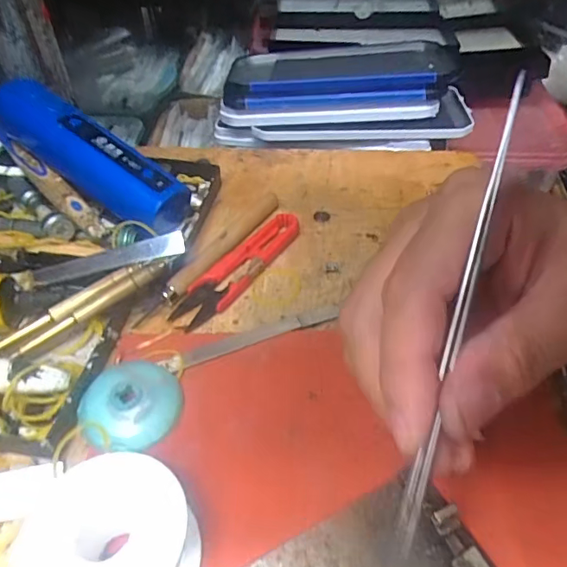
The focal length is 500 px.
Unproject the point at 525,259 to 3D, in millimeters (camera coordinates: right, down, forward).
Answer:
(79, -8, 164)

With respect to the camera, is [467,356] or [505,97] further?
[505,97]

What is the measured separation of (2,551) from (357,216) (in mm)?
254

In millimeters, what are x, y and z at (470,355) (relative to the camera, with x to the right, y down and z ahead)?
(53, 21, 143)

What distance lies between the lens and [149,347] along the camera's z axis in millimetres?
250

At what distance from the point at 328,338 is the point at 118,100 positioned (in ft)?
1.65

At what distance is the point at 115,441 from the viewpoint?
0.689ft

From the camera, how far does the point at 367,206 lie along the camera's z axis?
0.34 metres

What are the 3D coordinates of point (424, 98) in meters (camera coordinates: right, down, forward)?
(0.107, -0.140, 0.379)

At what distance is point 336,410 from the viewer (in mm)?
227

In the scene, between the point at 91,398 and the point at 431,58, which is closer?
the point at 91,398

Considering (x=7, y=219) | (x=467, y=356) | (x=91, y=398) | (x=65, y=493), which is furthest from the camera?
(x=7, y=219)

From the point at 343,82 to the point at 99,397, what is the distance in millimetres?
278

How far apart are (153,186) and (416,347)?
200mm

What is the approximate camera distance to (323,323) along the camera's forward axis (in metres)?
0.26

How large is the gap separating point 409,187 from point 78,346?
23.5 cm

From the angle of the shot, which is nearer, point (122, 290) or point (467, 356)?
point (467, 356)

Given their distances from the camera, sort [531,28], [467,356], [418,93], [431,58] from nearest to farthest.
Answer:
1. [467,356]
2. [418,93]
3. [431,58]
4. [531,28]

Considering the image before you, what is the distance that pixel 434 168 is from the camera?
36.1 centimetres

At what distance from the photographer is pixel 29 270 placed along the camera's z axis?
0.27 meters

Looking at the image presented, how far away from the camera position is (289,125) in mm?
394

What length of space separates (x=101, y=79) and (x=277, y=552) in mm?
591

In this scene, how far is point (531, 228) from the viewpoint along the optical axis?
0.530 feet
